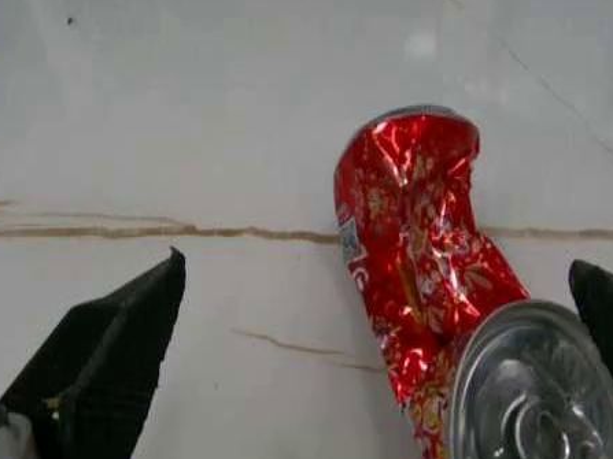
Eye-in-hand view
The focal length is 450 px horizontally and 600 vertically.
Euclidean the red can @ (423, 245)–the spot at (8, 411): 0.118 m.
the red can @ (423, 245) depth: 0.150 m.
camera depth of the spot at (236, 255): 0.203 m.
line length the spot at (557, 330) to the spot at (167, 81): 0.264 m.
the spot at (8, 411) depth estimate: 0.071 m.
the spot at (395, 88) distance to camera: 0.267 m.
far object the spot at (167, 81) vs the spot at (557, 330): The spot at (167, 81).
